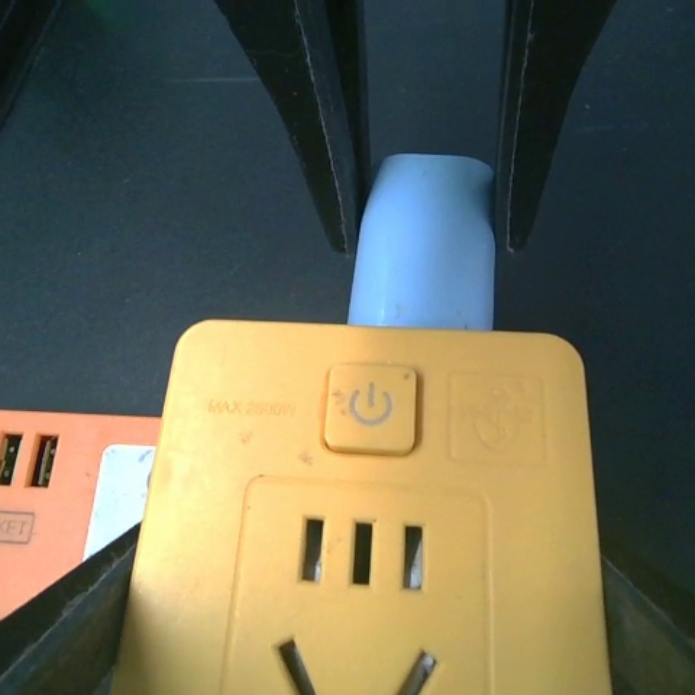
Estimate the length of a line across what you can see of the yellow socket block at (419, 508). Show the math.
Physical size ~ 5.8 cm
Endpoints: (148, 508), (594, 508)
Apparent size = 594 - 148 = 446 px
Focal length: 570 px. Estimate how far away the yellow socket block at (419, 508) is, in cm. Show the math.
Distance from the camera = focal length * physical size / apparent size = 570 * 5.8 / 446 = 7.4 cm
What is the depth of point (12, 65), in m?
0.235
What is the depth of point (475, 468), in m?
0.074
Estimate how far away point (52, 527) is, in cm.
13.4
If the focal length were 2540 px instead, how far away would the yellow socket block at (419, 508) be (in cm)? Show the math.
Distance from the camera = focal length * physical size / apparent size = 2540 * 5.8 / 446 = 33.0 cm
